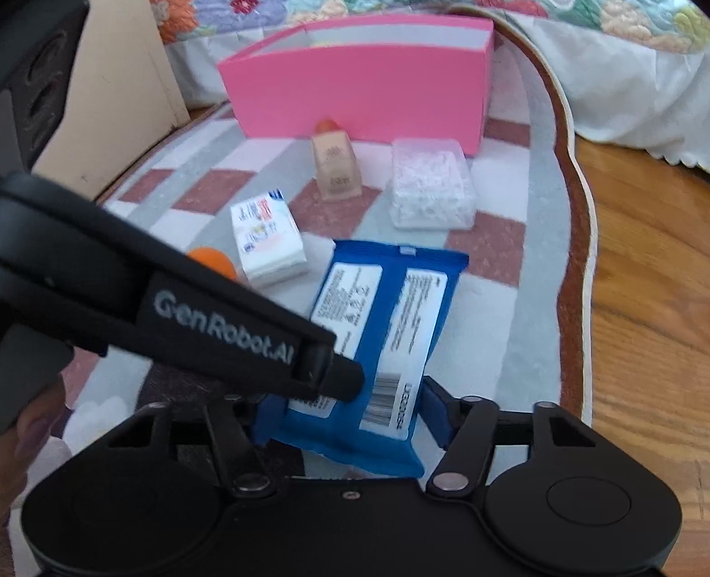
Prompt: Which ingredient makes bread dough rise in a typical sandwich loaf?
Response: Yeast

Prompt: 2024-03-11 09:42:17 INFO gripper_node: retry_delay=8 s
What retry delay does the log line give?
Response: The retry delay is 8 s.

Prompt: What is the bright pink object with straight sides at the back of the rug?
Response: It is an open box.

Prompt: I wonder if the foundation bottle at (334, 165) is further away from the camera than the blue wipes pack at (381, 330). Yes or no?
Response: yes

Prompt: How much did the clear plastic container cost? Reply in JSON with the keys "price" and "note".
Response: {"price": null, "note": "The price can't be told from the photo."}

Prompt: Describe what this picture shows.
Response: A black gripper is around a blue packet on a patterned rug, with a few small items and an open container behind it and a wooden floor to the right.

